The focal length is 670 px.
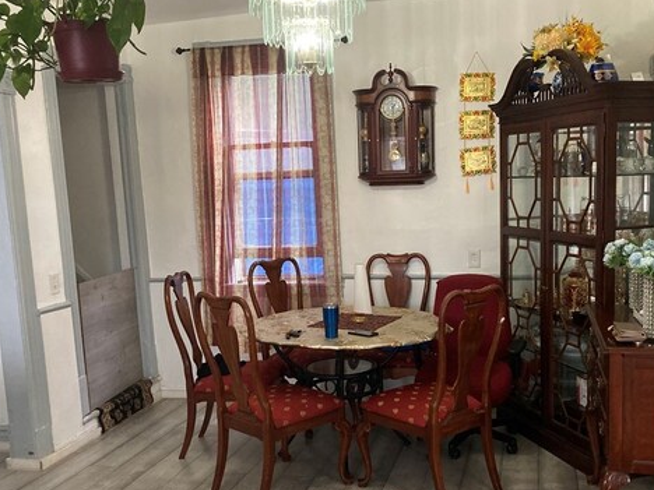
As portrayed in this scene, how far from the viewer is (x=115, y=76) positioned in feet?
8.02

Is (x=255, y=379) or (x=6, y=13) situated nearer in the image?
(x=6, y=13)

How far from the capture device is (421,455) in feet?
11.3

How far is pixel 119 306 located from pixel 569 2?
334 centimetres

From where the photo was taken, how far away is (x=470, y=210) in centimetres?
405

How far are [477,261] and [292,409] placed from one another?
1649mm

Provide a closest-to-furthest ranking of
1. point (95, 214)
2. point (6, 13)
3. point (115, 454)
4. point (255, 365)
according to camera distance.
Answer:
point (6, 13), point (255, 365), point (115, 454), point (95, 214)

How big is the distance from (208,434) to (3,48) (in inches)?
97.3

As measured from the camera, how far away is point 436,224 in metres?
4.11

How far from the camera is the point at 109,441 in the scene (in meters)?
3.90

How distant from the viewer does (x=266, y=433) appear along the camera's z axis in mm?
2900

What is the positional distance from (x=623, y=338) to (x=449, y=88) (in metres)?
2.25

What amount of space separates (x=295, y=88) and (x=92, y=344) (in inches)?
78.8

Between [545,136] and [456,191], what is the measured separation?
835 mm

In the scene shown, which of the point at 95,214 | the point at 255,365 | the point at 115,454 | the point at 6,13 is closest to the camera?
the point at 6,13

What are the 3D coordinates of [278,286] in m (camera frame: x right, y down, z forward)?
(-0.30, 0.26, 4.16)

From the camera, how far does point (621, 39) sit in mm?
3727

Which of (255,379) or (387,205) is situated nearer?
(255,379)

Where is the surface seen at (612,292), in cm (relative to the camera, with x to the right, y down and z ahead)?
(130, 22, 296)

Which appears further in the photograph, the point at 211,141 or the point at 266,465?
the point at 211,141

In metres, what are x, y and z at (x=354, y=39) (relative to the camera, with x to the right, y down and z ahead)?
(0.17, -1.26, 4.14)

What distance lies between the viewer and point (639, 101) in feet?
9.58

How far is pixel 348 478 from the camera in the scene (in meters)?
3.18
